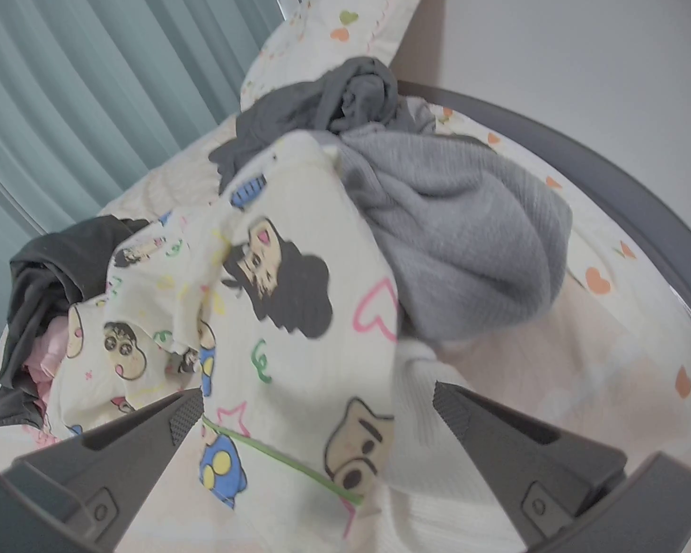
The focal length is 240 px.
What distance is the spot at 181,426 from the camera at? (Unit: cm) Don't use digits. -> Seven centimetres.
Determine whether the spot at 477,257 or the spot at 409,171 is closer to the camera. -> The spot at 477,257.
Depth reading at the spot at 480,210? (Unit: cm) Don't use digits. -> Eleven centimetres.
Check: the spot at 499,242 nearer than 5 centimetres to camera? -> No.
Let me check the distance from the spot at 409,171 to the spot at 477,257. (Unit: cm) Don't use digits. -> Seven centimetres.
